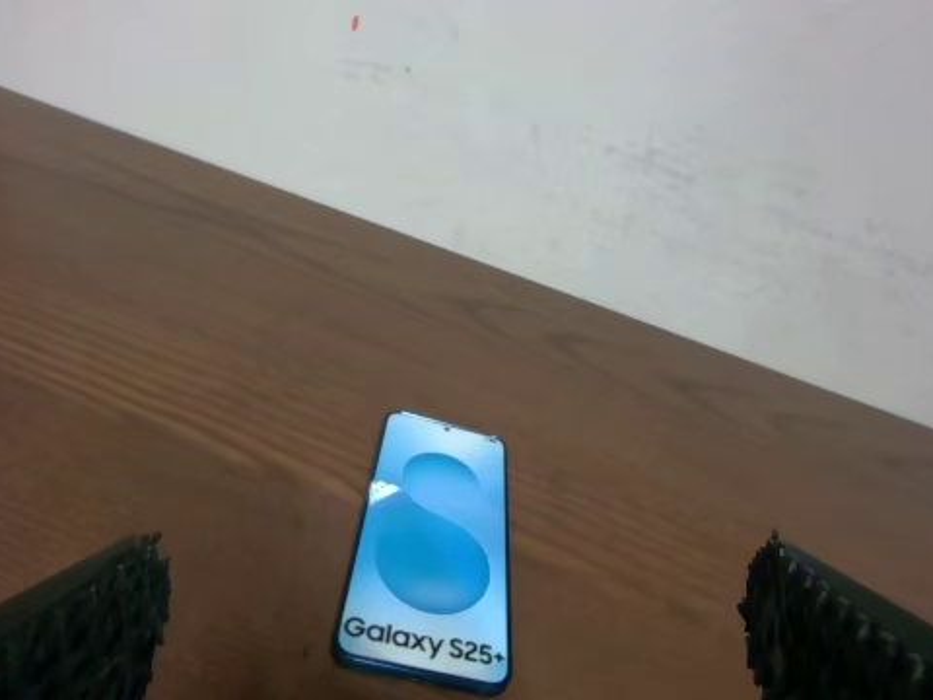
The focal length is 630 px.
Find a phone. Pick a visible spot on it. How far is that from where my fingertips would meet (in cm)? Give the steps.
Where the fingertips would meet: at (457, 574), depth ≈ 9.5 cm
Phone: at (422, 630), depth ≈ 26.2 cm
Ahead = object depth − fingertip depth = 26.2 − 9.5 = 16.7 cm
Right of the fingertips ≈ -1.6 cm
Down from the fingertips ≈ 8.3 cm
Straight-line distance = √(ahead² + right² + down²) = √(16.7² + (-1.6)² + 8.3²) = 18.7 cm
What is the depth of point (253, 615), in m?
0.254
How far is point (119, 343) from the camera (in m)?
0.362
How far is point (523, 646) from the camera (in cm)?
28.1
